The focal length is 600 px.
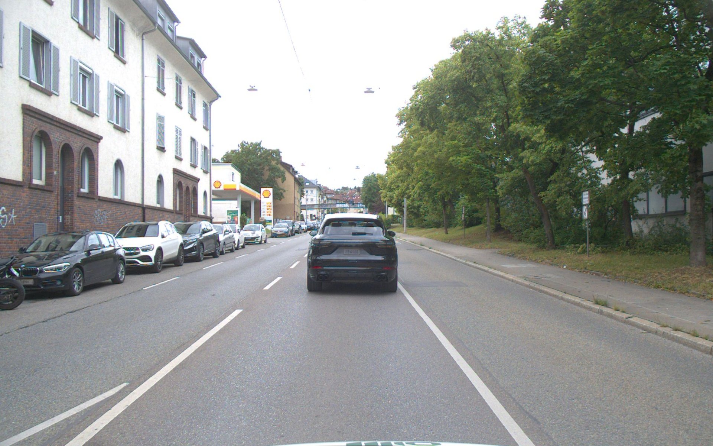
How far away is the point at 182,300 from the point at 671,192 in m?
11.1

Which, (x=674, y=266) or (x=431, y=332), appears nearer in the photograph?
(x=431, y=332)

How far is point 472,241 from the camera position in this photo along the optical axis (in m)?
35.0

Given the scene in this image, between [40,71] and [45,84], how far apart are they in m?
0.48

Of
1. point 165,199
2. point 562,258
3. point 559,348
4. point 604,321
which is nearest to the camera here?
point 559,348

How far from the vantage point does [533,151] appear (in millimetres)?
22610

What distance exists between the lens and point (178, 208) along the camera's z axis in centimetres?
3710

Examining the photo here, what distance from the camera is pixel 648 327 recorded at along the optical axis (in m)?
8.70

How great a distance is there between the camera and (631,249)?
20373mm

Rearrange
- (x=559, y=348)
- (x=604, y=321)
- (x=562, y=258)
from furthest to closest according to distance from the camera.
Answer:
(x=562, y=258) → (x=604, y=321) → (x=559, y=348)

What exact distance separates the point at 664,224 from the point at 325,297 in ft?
51.5

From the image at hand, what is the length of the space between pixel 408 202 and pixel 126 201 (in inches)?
1780

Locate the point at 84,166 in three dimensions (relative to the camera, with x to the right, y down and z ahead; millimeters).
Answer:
(-11348, -2054, 24502)

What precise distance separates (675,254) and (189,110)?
30641mm

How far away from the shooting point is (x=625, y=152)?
1631cm

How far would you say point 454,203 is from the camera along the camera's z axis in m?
55.8

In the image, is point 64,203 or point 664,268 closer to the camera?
point 664,268

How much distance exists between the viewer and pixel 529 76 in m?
13.5

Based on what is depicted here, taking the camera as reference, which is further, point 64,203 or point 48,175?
point 64,203

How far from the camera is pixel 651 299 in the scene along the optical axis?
35.6 ft

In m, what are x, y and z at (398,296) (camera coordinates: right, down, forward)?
(0.74, 1.51, 12.38)

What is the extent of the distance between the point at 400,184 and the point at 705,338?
55.0m

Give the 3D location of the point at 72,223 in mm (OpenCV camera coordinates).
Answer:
(-10914, 167, 22592)
